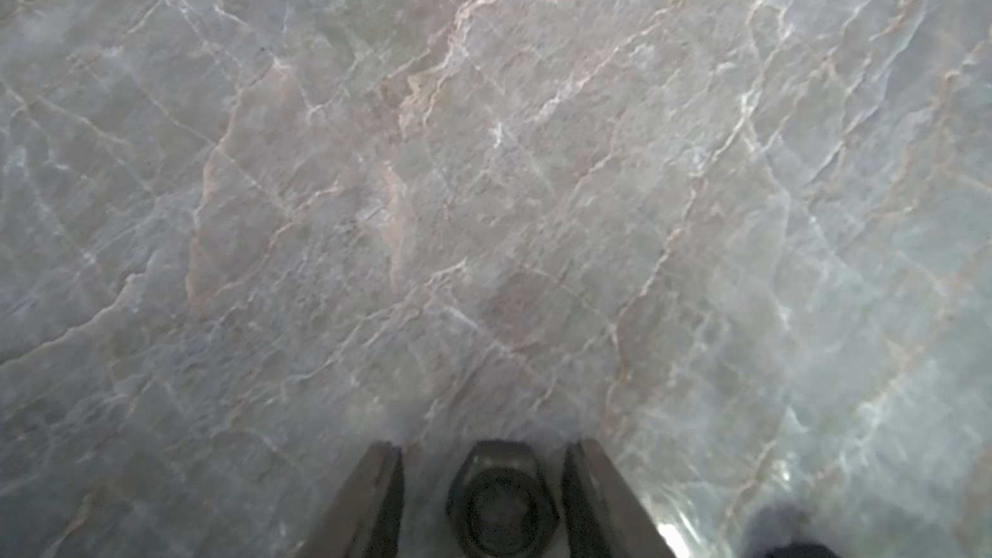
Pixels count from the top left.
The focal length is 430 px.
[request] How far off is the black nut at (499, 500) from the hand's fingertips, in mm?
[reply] Approximately 9 millimetres.
